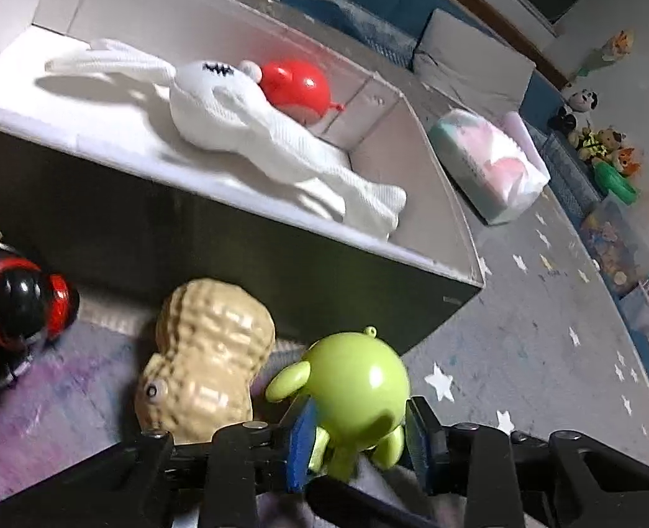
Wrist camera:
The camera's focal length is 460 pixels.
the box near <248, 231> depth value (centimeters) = 16.0
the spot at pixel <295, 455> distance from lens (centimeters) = 10.8
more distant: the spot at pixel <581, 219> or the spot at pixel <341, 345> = spot at pixel <581, 219>
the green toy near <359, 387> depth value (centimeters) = 15.9
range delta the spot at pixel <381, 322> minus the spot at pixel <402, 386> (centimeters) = 5.0
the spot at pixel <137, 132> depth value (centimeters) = 24.2
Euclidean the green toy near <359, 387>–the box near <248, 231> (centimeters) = 6.7
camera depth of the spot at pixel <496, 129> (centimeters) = 45.3
